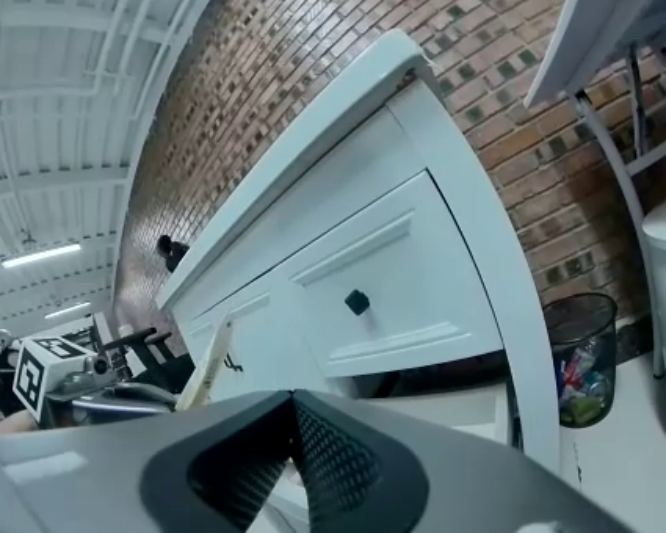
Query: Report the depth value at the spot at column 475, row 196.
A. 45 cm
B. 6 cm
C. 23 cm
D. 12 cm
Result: C.
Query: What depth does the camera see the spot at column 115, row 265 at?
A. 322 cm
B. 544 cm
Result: A.
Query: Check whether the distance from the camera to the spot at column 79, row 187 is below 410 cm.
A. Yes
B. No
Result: A.
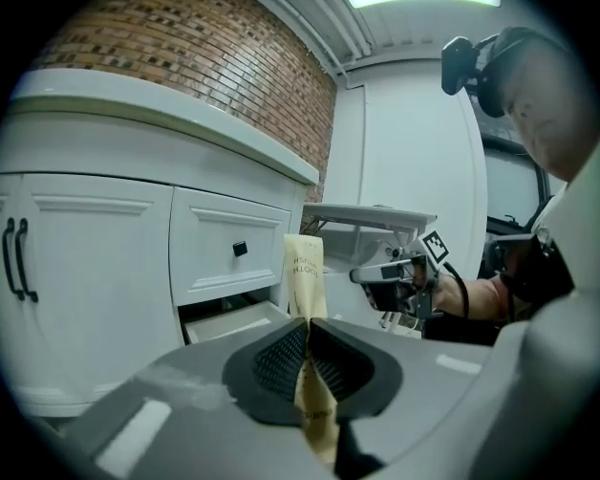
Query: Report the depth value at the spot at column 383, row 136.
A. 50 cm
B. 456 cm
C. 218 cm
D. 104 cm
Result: D.
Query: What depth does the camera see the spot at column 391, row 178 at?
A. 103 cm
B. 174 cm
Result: A.
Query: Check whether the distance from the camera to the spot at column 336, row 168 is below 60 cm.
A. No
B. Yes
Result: A.
